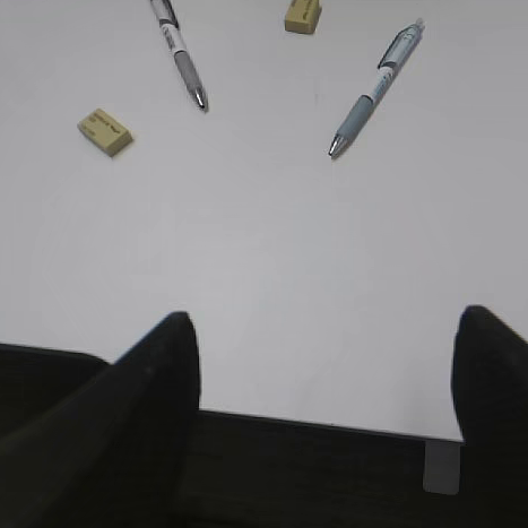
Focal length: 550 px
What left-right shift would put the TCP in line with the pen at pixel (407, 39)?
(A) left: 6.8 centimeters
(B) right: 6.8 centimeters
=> (B)
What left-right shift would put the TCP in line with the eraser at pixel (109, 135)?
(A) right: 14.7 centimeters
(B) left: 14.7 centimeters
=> (B)
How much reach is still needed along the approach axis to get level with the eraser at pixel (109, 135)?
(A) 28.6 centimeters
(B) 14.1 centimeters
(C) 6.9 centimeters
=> (A)
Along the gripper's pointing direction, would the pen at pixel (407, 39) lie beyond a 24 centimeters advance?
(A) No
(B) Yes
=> (B)
